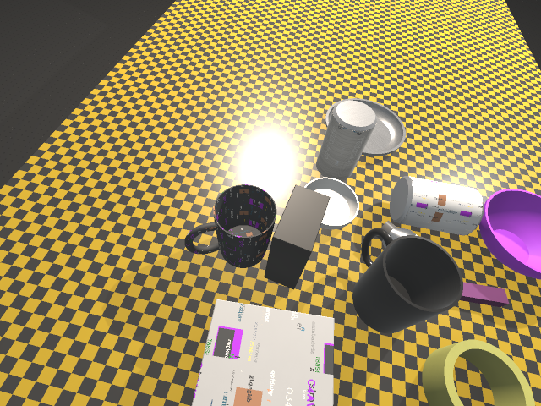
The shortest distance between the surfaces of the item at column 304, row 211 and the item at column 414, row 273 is 6.2 centimeters.
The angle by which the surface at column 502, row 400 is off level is 90 degrees.
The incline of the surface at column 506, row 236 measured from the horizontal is 0 degrees.
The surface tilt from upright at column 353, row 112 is 90 degrees.
